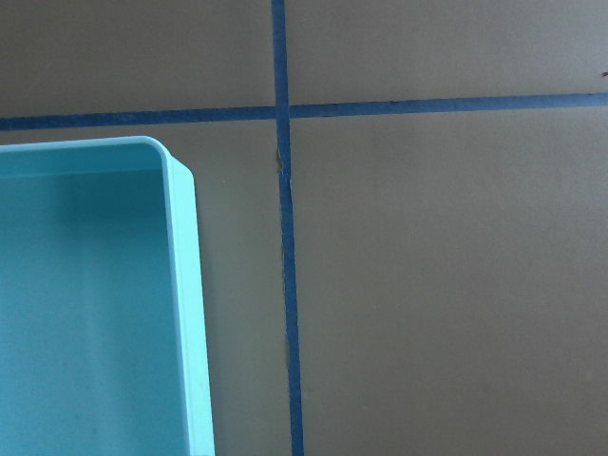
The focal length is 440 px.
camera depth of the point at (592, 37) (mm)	352
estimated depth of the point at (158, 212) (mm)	348
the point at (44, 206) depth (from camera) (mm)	346
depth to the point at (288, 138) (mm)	351
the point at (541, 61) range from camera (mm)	352
